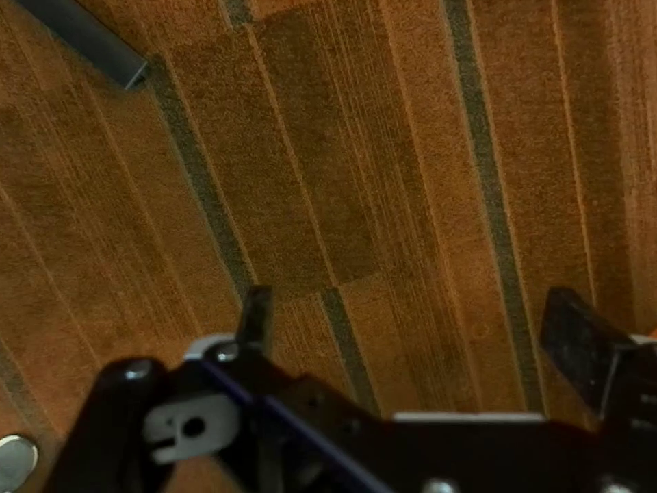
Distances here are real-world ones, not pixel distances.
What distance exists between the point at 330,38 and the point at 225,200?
41.1 centimetres

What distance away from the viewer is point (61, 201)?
1.076 metres

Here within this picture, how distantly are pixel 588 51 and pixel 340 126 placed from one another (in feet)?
1.858

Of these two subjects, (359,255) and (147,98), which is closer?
(147,98)

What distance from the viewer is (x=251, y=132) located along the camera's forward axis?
1.082 meters

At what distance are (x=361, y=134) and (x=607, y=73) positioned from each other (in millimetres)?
564

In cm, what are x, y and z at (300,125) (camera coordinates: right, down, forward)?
(-6.2, -26.3, 109.1)

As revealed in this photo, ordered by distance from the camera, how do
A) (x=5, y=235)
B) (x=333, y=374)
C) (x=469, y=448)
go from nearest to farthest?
(x=469, y=448) < (x=5, y=235) < (x=333, y=374)

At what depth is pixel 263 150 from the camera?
109.8cm

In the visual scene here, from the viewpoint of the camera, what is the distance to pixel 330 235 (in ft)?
3.885

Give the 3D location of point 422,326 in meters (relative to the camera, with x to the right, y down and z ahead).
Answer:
(0.241, 0.206, 1.301)

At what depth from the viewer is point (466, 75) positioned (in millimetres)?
1103

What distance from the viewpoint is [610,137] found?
3.908 feet

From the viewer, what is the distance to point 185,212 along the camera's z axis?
1.121m

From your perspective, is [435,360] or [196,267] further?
[435,360]

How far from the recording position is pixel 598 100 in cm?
115.8

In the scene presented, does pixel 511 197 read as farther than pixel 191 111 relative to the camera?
Yes

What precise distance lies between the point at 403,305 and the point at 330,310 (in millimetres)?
186

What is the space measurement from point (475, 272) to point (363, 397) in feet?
1.458

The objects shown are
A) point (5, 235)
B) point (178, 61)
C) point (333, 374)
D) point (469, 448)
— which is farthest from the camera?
point (333, 374)

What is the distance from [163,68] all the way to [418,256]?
2.335 ft

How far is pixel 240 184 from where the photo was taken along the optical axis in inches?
43.94

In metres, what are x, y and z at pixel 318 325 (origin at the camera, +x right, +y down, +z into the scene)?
(-0.026, 0.199, 1.262)
